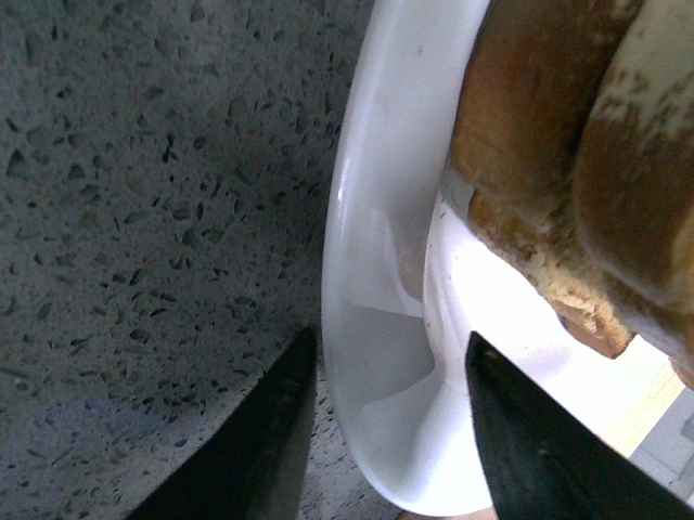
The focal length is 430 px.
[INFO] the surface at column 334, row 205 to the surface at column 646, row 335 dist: 2.0 inches
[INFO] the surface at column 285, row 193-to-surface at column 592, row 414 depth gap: 3.8 inches
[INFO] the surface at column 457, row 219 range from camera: 4.2 inches
